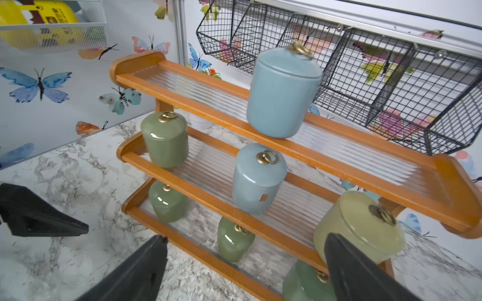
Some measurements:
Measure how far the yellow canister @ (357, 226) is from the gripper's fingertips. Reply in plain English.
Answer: The yellow canister @ (357, 226) sits 6.9 in from the gripper's fingertips.
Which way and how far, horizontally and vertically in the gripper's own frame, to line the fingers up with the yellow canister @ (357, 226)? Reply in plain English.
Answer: In the gripper's frame, pointing the fingers straight at the yellow canister @ (357, 226) calls for a shift of 5.3 in right and 3.1 in down.
